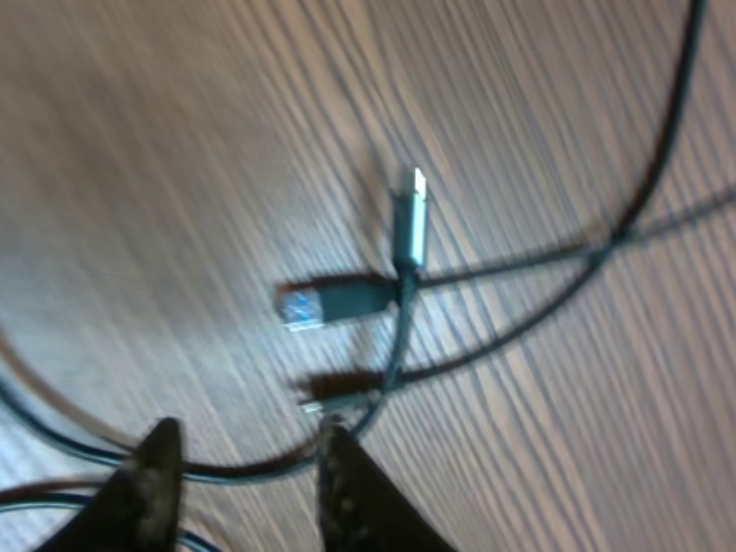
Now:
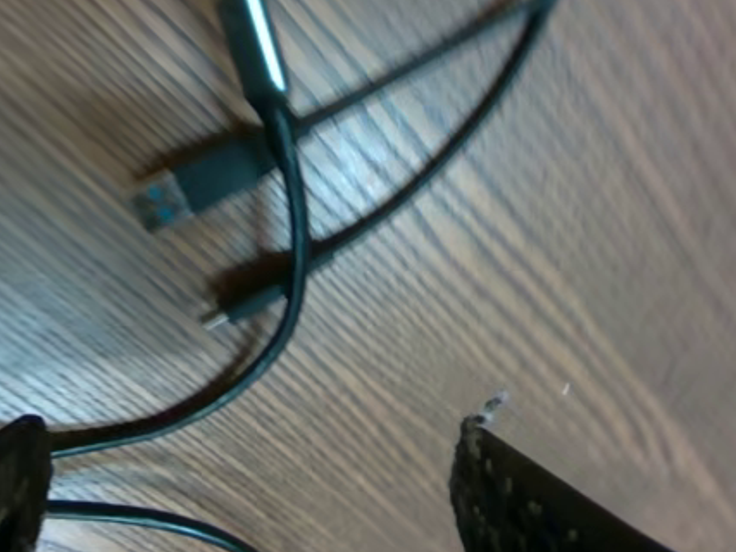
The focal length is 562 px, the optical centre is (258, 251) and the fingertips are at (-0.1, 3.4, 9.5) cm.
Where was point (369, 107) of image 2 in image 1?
[462, 289]
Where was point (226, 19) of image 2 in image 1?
[397, 209]
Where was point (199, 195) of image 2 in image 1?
[330, 312]
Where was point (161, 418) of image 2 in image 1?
[236, 471]
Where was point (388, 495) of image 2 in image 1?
out of view
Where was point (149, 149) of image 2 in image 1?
[304, 269]
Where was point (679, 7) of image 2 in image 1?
[704, 286]
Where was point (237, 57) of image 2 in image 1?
[396, 232]
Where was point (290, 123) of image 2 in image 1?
[414, 284]
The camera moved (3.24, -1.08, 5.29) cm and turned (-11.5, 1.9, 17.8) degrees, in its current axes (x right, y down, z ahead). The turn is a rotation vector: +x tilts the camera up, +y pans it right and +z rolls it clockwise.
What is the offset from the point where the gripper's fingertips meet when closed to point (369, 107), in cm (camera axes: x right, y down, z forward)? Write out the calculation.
Same point in image 1: (462, 289)
Lens distortion: small
With the camera's turn undone = (462, 289) rotated by (11.5, -1.9, -17.8) degrees = (429, 116)
Shift in x = 429 - 369 = 60 px
Pixels from centre = 429 - 258 = 171 px
Depth = (focal length * move right - pixels from centre * move ahead) / shift = (562 * 3.24 - 171 * 5.29) / 60 = (1820.88 - 904.59) / 60 = 916.29 / 60 = 15.3 cm
Right of the camera = (x - centre x) * depth / focal length = (369 - 258) * 15.3 / 562 = 3.0 cm
Down from the camera = (y - centre y) * depth / focal length = (107 - 251) * 15.3 / 562 = -3.9 cm
From the fingertips = (right, down, depth) - fingertips = (3.0, -3.9, 15.3) - (-0.1, 3.4, 9.5) = (3.1, -7.3, 5.8) cm
If I closed now, would that point be between the fingertips? no
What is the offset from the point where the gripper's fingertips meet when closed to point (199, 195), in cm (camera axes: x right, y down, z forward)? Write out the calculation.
Same point in image 1: (330, 312)
Lens distortion: small
With the camera's turn undone = (330, 312) rotated by (11.5, -1.9, -17.8) degrees = (309, 179)
Shift in x = 309 - 199 = 110 px
Pixels from centre = 309 - 258 = 51 px
Depth = (focal length * move right - pixels from centre * move ahead) / shift = (562 * 3.24 - 51 * 5.29) / 110 = (1820.88 - 269.79) / 110 = 1551.09 / 110 = 14.1 cm
Right of the camera = (x - centre x) * depth / focal length = (199 - 258) * 14.1 / 562 = -1.5 cm
Down from the camera = (y - centre y) * depth / focal length = (195 - 251) * 14.1 / 562 = -1.4 cm
From the fingertips = (right, down, depth) - fingertips = (-1.5, -1.4, 14.1) - (-0.1, 3.4, 9.5) = (-1.4, -4.8, 4.6) cm
If I closed now, would that point be between the fingertips? no
